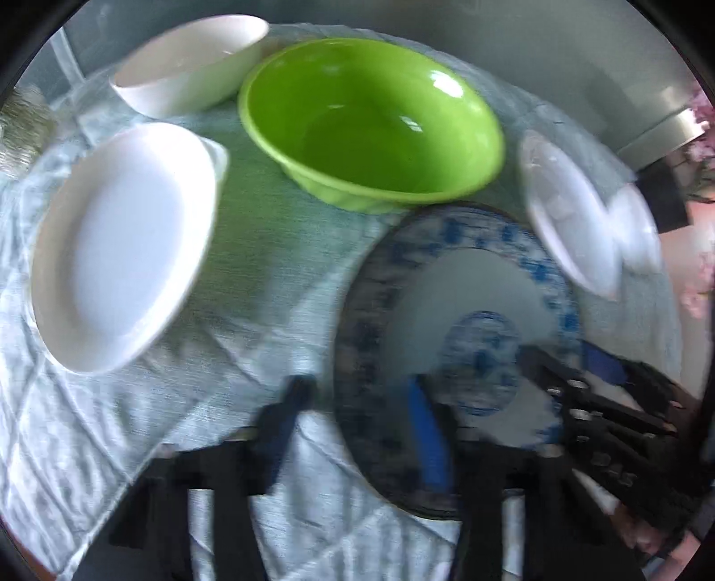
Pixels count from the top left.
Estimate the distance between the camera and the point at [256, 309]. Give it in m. 0.114
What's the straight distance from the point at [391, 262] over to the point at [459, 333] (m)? 0.052
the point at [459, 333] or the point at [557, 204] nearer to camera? point at [459, 333]
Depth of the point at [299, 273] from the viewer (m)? 0.121
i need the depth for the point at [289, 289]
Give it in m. 0.119
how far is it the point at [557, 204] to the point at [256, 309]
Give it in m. 0.249
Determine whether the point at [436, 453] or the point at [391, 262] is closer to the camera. point at [436, 453]
